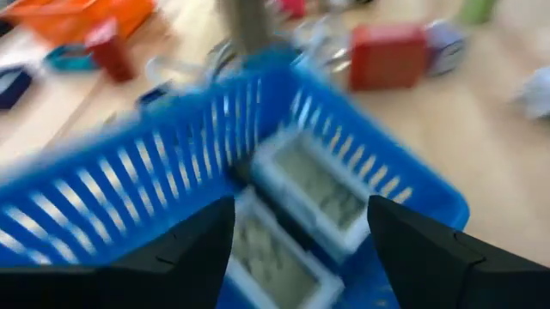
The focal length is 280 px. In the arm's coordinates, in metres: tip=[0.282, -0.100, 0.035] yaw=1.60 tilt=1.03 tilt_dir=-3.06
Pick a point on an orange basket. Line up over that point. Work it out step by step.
Orange basket: pixel (62, 20)
Going straight down, the gripper lands at: (306, 252)
Offset right in the image ≈ -0.253 m
Offset up in the image ≈ 0.258 m
Image right, in the arm's axes = (cos(yaw), sin(yaw)) = (cos(1.60), sin(1.60)) = (-0.029, 1.000)
Image up, in the arm's axes = (-sin(yaw), cos(yaw)) = (-1.000, -0.029)
Move = offset right × image right + offset up × image up = -0.253 × (-0.029, 1.000) + 0.258 × (-1.000, -0.029) = (-0.251, -0.260) m
Target = tip + move = (0.282, -0.100) + (-0.251, -0.260) = (0.031, -0.360) m
Distance to move = √((-0.251)² + (-0.260)²) = 0.361 m
Lined up to begin with (within 0.02 m)? 0.361 ≥ 0.02, so no
